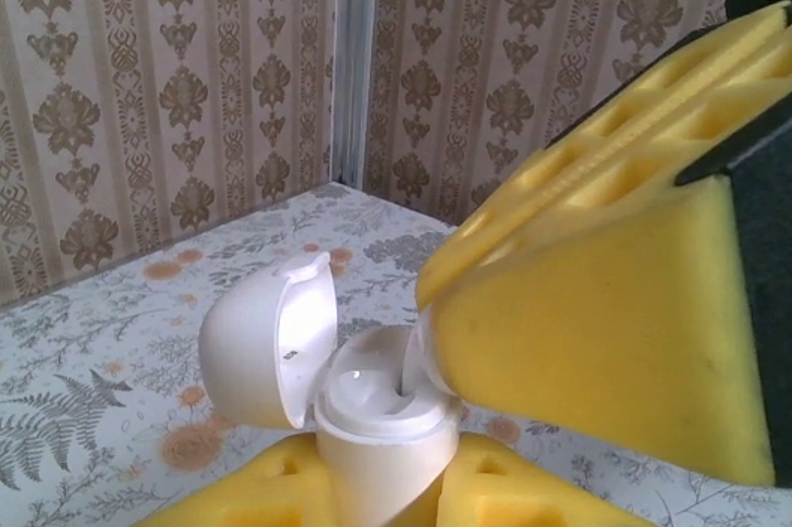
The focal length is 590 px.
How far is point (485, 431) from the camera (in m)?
0.469
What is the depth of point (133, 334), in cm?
54.6
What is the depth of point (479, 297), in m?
0.071
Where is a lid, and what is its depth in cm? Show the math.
Location: (268, 331)
Endpoints: (267, 268), (267, 427)
Span in the image = 427 - 268 = 159 px
True span ≈ 2.2 cm
Depth = focal length × true span / span in the image = 590 × 2.2 / 159 = 8.2 cm
